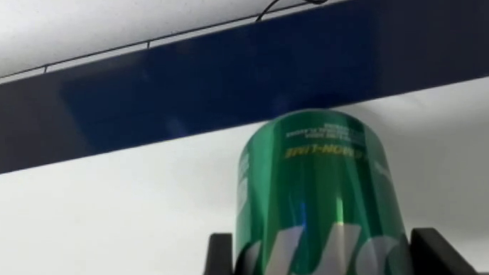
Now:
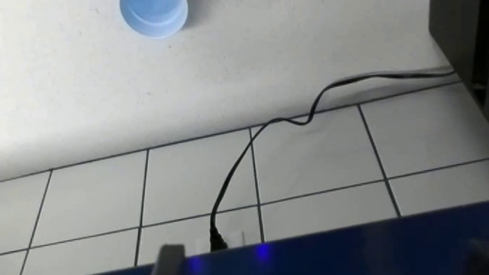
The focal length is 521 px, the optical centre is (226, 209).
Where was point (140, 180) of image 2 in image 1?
hidden
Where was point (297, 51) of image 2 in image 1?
out of view
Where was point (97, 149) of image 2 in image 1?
[94, 41]
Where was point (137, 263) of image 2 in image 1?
hidden
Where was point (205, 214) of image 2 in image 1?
hidden
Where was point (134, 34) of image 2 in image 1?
out of view
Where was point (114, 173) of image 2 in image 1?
hidden
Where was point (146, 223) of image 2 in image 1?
hidden
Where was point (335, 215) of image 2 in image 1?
hidden
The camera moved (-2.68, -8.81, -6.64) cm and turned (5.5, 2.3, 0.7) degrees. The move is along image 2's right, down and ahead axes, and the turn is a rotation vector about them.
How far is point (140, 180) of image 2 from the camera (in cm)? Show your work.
Same point in image 1: hidden, so can't triangulate
Estimated depth: about 94.5 cm
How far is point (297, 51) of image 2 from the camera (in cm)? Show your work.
Same point in image 1: out of view, so can't triangulate
Estimated depth: about 85.6 cm
